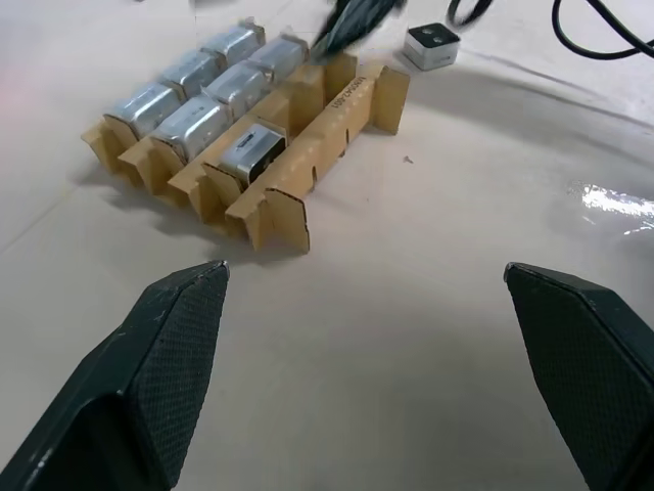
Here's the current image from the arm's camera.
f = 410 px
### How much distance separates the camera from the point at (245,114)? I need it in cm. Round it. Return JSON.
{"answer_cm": 27}

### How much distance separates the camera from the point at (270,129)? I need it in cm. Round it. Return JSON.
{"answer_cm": 25}

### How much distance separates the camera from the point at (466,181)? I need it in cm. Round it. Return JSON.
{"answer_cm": 28}

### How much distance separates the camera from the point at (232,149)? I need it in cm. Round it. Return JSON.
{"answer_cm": 24}

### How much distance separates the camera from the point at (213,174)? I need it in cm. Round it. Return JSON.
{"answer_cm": 24}

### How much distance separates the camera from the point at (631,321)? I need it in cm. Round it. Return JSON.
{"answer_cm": 7}

